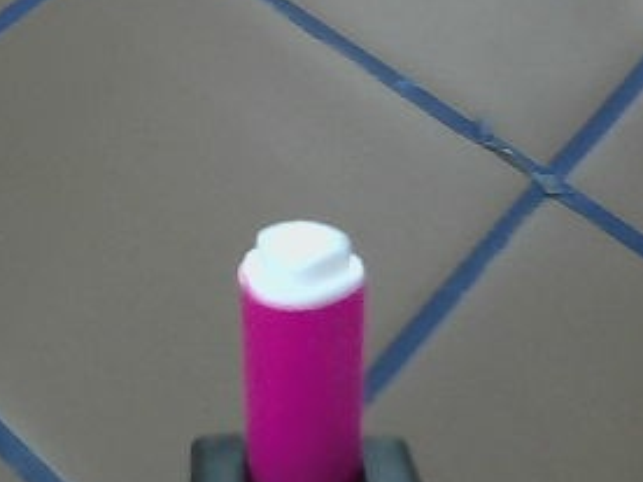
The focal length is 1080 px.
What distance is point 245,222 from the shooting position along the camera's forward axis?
0.47 meters

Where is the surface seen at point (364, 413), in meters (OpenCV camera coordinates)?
(0.016, 0.066, 0.432)

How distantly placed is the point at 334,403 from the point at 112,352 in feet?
1.00

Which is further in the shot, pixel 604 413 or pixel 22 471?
pixel 604 413

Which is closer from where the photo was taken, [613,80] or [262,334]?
[262,334]

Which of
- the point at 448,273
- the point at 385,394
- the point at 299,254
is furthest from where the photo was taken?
the point at 448,273

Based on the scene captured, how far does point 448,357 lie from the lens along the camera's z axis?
0.45 m

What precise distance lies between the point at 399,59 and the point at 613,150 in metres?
0.11

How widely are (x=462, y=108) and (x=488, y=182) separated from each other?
4.1cm

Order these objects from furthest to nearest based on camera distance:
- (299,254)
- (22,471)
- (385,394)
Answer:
1. (385,394)
2. (22,471)
3. (299,254)

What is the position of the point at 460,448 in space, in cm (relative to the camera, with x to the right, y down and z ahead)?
(5.2, 7.8, 43.0)

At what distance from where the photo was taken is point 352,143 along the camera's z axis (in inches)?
19.38

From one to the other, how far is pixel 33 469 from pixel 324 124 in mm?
197

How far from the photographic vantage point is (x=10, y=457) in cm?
41.0

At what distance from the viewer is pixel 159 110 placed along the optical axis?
492 mm

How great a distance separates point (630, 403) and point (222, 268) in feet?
0.55

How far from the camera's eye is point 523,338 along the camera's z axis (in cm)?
45.5

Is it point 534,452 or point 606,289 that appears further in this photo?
point 606,289

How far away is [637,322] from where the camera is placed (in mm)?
463

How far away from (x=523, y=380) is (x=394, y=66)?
0.16m

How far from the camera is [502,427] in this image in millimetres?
436

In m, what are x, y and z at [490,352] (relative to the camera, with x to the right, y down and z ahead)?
(0.067, 0.044, 0.450)

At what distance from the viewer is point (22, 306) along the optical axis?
1.442 ft
